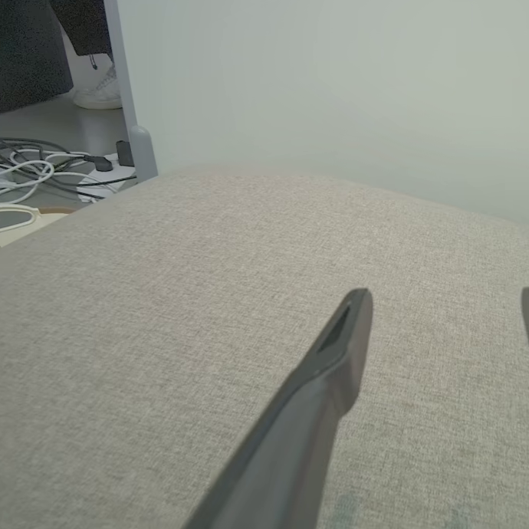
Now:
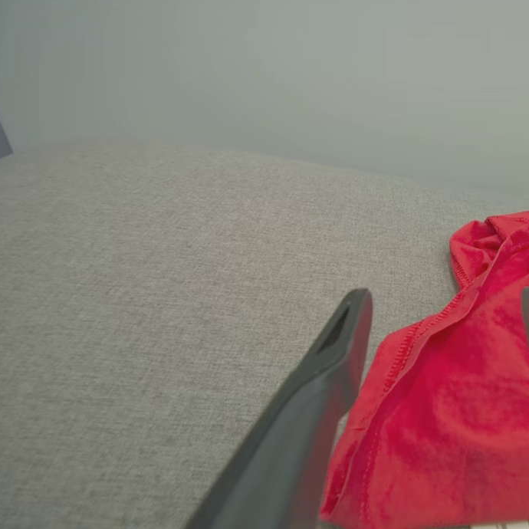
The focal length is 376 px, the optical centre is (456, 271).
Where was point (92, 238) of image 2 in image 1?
[256, 249]
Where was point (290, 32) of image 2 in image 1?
[406, 82]
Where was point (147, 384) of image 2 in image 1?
hidden
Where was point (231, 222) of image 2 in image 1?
[365, 247]
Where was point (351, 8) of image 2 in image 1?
[463, 63]
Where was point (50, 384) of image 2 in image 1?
[233, 369]
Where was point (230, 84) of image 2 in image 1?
[348, 124]
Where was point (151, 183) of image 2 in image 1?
[296, 206]
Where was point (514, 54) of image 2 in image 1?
out of view
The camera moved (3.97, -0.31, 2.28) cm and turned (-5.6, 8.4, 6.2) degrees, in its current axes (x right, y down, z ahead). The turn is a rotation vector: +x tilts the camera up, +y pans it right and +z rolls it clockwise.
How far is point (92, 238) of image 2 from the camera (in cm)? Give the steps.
Same point in image 1: (256, 249)
Lens distortion: too large to triangulate
Depth by eye ≈ 22.6 cm
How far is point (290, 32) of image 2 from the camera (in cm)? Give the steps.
Same point in image 1: (406, 82)
Lens distortion: too large to triangulate
Depth by eye ≈ 54.0 cm
